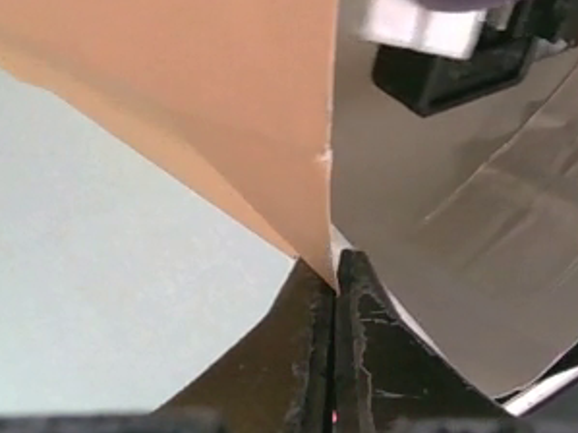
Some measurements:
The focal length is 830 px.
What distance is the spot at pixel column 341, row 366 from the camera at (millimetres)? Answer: 95 mm
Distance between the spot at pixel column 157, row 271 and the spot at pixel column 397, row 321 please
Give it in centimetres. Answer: 28.8 cm
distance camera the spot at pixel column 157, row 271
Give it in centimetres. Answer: 38.5 cm
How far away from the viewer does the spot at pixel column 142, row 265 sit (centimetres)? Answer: 38.2 cm
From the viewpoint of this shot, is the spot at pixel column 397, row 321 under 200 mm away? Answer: yes
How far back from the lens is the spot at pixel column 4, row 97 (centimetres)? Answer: 35.5 cm
